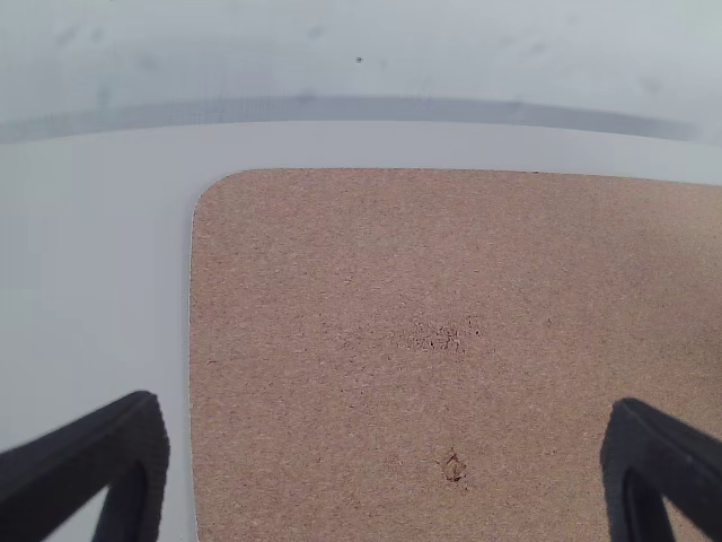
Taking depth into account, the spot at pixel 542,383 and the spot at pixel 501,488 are 63 mm apart.
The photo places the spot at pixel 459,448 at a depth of 285 mm.
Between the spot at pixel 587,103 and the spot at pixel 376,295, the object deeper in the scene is the spot at pixel 587,103.
